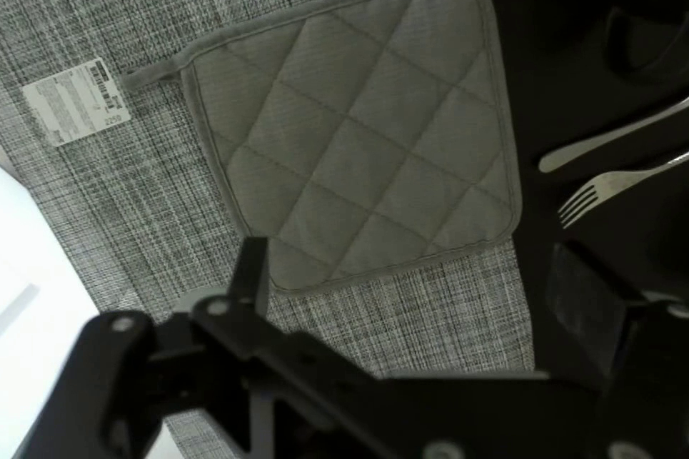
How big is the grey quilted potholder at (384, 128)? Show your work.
Actual size ≈ 20.9 cm
Edge pixels: (217, 181), (505, 90)
Size in pixels = √((505 - 217)² + (181 - 90)²) = 302 px
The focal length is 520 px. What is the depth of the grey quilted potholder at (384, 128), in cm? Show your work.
Depth = focal length × actual size / size in pixels = 520 × 20.9 / 302 = 36.0 cm
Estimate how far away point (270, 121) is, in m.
0.361
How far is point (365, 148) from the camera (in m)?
0.375
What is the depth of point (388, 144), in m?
0.374
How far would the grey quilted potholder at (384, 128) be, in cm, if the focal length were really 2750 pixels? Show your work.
Depth = focal length × actual size / size in pixels = 2750 × 20.9 / 302 = 190.3 cm
